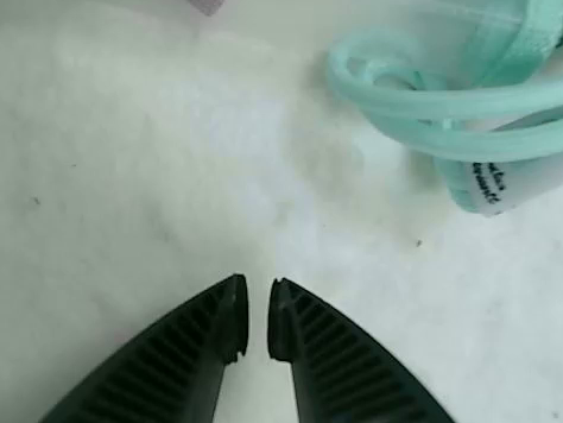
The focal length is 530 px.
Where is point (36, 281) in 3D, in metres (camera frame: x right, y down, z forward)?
(-0.066, 0.019, 0.145)

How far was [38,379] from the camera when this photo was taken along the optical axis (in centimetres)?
14.1

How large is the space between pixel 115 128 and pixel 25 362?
67 millimetres

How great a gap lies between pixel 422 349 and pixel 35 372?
105 millimetres

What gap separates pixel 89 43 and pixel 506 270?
134 millimetres

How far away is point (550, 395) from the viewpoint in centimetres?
15.2

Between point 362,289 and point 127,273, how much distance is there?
6.5cm

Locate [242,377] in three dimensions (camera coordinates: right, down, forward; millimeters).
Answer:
(-11, 46, 146)

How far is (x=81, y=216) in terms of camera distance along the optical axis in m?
0.148

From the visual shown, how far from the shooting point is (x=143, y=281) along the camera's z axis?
14.6 centimetres

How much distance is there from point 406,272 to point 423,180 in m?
0.027

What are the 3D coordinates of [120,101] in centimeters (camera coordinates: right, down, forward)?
(-4.5, -3.1, 15.2)

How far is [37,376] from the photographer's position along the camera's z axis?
0.141 metres

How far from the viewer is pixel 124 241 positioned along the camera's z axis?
0.147 meters

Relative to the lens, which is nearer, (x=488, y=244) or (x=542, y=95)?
(x=542, y=95)

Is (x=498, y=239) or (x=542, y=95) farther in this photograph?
(x=498, y=239)

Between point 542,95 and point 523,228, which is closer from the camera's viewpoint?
point 542,95

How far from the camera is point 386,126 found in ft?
0.451

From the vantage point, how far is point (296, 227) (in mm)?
150

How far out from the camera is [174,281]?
145 mm

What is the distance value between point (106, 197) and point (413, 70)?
95 mm
